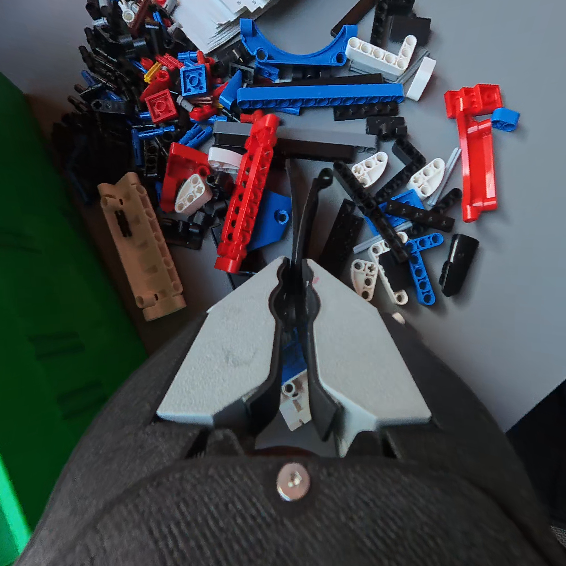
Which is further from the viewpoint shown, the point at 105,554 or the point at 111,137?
the point at 111,137

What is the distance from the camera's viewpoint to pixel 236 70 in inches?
7.01

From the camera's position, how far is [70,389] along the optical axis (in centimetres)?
10.3

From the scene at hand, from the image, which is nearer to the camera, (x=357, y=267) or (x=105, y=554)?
(x=105, y=554)

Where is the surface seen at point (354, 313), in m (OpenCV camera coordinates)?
(0.025, 0.011, 0.094)

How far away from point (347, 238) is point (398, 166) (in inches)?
2.30

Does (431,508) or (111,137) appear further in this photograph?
(111,137)

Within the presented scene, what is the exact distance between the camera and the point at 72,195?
186 mm

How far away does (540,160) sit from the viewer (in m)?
0.17

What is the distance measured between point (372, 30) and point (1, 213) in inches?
8.63

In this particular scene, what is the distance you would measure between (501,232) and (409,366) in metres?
0.15

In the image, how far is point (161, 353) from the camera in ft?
0.27

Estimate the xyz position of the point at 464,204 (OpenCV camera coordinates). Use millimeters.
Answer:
(106, -45, 156)

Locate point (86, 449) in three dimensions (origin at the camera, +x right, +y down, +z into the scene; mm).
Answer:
(-40, 35, 60)

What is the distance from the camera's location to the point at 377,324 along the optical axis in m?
0.09

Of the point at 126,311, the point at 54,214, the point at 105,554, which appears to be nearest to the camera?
the point at 105,554

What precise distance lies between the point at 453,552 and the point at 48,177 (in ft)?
0.75

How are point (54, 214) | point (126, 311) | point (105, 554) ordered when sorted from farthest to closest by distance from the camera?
point (126, 311)
point (54, 214)
point (105, 554)

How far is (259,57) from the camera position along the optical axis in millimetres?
174

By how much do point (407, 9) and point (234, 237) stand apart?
0.18 metres

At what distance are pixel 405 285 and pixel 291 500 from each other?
0.14 m

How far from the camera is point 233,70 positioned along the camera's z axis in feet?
0.58

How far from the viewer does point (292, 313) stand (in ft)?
0.49
